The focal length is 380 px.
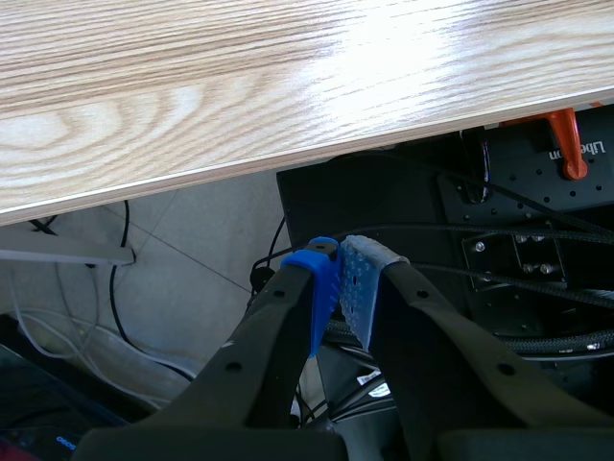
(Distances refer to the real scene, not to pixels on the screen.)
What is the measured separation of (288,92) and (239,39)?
0.030 meters

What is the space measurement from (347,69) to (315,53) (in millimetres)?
15

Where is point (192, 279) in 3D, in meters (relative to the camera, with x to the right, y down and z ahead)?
(-0.267, 0.094, 0.857)

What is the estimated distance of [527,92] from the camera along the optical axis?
0.161m

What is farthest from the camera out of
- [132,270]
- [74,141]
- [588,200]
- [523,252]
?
[132,270]

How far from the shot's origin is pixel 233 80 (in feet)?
0.496

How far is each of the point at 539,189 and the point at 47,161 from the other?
42.4 cm

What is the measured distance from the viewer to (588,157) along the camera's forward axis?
0.400m

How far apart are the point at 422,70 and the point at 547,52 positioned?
5.7 cm

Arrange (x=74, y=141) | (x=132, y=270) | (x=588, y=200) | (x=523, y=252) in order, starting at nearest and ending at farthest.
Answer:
(x=74, y=141)
(x=523, y=252)
(x=588, y=200)
(x=132, y=270)

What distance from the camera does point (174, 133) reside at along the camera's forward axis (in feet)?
0.485

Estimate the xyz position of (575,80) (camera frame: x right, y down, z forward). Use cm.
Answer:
(11.6, -6.9, 16.3)

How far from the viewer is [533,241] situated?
13.96 inches

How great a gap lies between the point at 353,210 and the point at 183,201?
0.590 m

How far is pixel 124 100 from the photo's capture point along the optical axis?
0.147 m

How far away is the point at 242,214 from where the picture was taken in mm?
875

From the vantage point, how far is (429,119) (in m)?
0.156

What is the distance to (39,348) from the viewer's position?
0.785 m

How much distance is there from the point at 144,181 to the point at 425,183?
1.018 feet

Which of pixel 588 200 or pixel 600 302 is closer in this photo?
pixel 600 302

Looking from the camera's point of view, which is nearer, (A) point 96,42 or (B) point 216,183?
(A) point 96,42

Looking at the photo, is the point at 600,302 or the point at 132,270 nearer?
the point at 600,302

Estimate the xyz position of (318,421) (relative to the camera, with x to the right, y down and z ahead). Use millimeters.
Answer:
(8, 176, 362)
